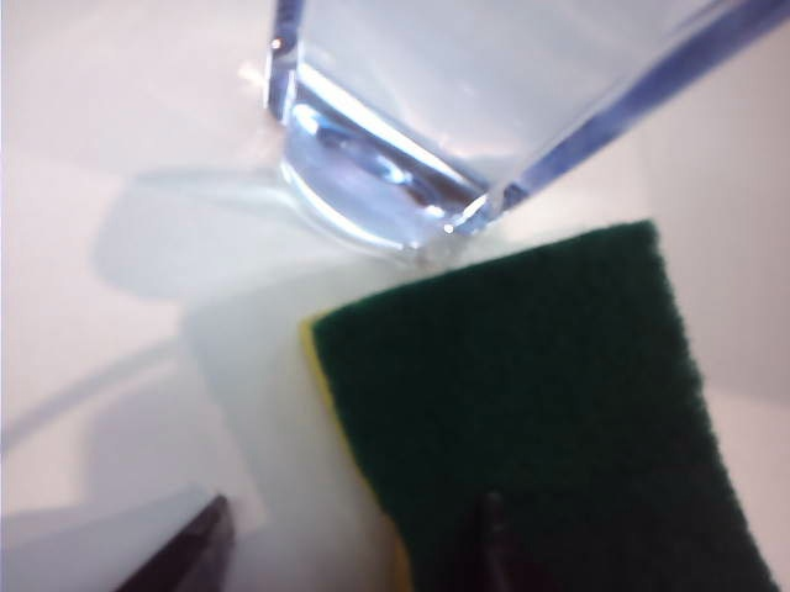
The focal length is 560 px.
1. Going by the picture from the wrist, should the gripper shift up or shift down to point at the sponge?
Up
2. If the gripper were to line up with the sponge, would it shift left or right?
Right
